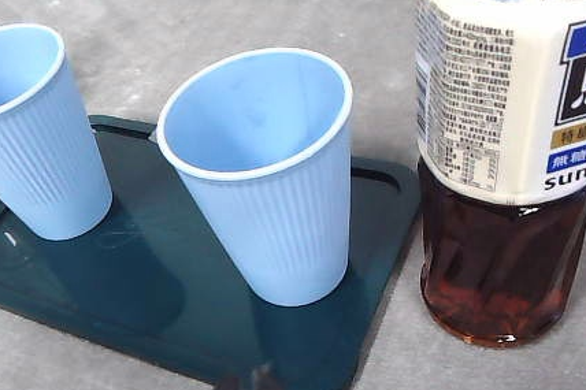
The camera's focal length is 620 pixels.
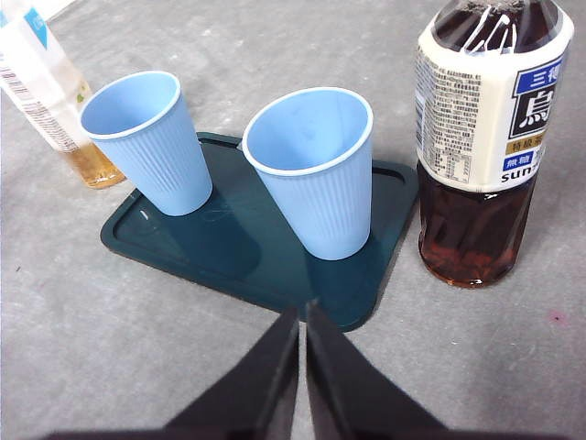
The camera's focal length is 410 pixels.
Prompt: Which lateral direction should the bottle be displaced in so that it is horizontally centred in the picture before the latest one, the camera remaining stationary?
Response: Left

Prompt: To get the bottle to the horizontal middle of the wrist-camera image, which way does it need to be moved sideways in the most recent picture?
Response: Left

